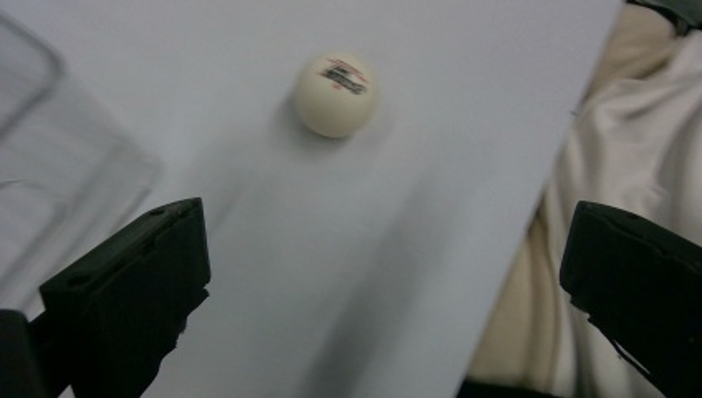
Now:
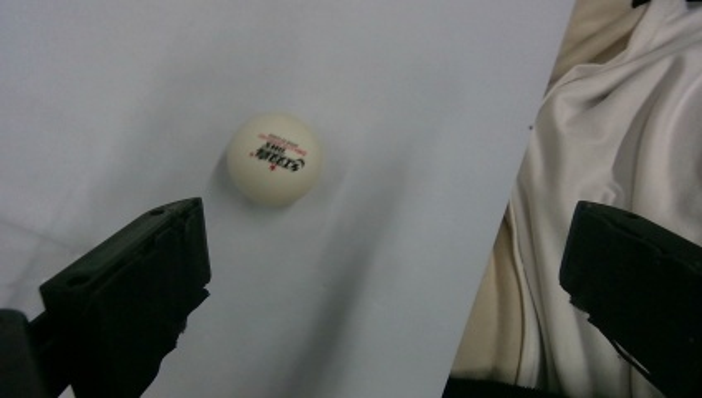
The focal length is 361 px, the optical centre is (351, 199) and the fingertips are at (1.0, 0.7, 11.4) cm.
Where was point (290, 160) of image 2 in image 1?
[353, 84]
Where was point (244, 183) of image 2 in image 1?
[306, 107]
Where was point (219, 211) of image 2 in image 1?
[277, 146]
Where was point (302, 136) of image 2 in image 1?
[365, 68]
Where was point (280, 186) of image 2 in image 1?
[341, 107]
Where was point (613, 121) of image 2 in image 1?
[655, 130]
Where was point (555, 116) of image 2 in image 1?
[596, 122]
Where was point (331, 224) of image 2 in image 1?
[377, 176]
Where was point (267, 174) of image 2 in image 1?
[331, 93]
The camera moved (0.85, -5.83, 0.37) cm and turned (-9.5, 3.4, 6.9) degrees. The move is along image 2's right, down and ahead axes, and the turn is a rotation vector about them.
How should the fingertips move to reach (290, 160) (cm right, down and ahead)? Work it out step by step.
Match in image 1: (353, 84)
Lens distortion: small
Corrected for the turn = (353, 84) rotated by (9.5, -3.4, -6.9) degrees = (312, 15)
Disparity in y = 15 - 160 = -145 px
Pixels from centre = 15 - 199 = -184 px
Depth = (focal length * move down - pixels from centre * move ahead) / disparity = (361 * (-5.83) - (-184) * 0.37) / (-145) = (-2104.63 - (-68.08)) / (-145) = -2036.55 / (-145) = 14.0 cm
Right of the camera = (x - centre x) * depth / focal length = (290 - 351) * 14.0 / 361 = -2.4 cm
Down from the camera = (y - centre y) * depth / focal length = (160 - 199) * 14.0 / 361 = -1.5 cm
From the fingertips = (right, down, depth) - fingertips = (-2.4, -1.5, 14.0) - (1.0, 0.7, 11.4) = (-3.4, -2.2, 2.6) cm
Between the fingers? no
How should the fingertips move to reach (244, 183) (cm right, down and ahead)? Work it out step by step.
Match in image 1: (306, 107)
Lens distortion: small
Corrected for the turn = (306, 107) rotated by (9.5, -3.4, -6.9) degrees = (266, 47)
Disparity in y = 47 - 183 = -136 px
Pixels from centre = 47 - 199 = -152 px
Depth = (focal length * move down - pixels from centre * move ahead) / disparity = (361 * (-5.83) - (-152) * 0.37) / (-136) = (-2104.63 - (-56.24)) / (-136) = -2048.39 / (-136) = 15.1 cm
Right of the camera = (x - centre x) * depth / focal length = (244 - 351) * 15.1 / 361 = -4.5 cm
Down from the camera = (y - centre y) * depth / focal length = (183 - 199) * 15.1 / 361 = -0.7 cm
From the fingertips = (right, down, depth) - fingertips = (-4.5, -0.7, 15.1) - (1.0, 0.7, 11.4) = (-5.5, -1.4, 3.7) cm
Between the fingers? no
